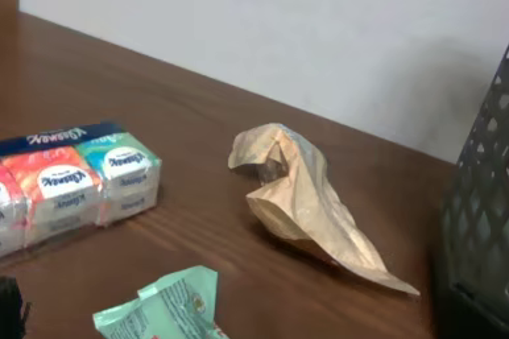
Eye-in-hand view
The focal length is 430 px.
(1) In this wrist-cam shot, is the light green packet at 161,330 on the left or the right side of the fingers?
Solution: left
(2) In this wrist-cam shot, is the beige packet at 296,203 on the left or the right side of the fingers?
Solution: right
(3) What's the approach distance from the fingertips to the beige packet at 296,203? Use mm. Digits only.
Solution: 219
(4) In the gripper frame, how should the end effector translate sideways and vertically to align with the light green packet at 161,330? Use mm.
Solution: 37 left, 120 down
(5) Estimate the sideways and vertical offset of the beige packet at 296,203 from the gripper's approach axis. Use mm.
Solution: 53 right, 117 down
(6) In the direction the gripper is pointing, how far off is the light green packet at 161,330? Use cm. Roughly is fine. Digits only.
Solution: 10
